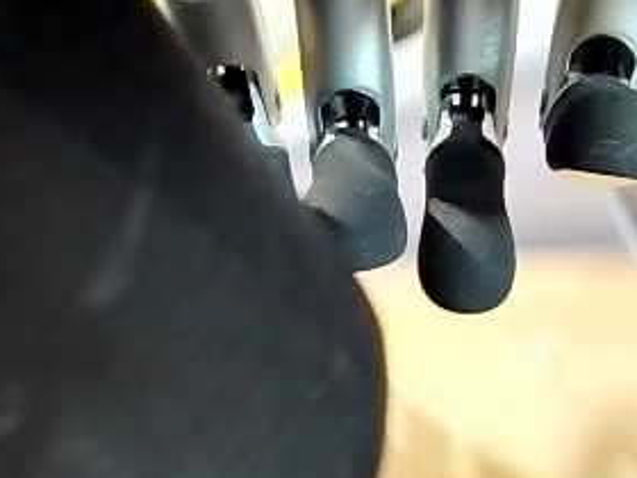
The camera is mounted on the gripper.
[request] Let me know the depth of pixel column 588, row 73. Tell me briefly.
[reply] Somewhere near 12.9 cm.
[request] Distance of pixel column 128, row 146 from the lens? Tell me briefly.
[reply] Looks like 6.5 cm.
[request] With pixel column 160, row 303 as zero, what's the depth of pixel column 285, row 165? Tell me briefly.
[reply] Around 6.8 cm, I think.
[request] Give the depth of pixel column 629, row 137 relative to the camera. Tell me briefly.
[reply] Somewhere near 11.7 cm.
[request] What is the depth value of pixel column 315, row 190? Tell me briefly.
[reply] Maybe 12.9 cm.
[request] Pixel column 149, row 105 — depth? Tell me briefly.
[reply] I'd estimate 6.8 cm.
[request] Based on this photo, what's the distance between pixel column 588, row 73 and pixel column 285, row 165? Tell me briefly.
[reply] Roughly 5.9 cm in a straight line.
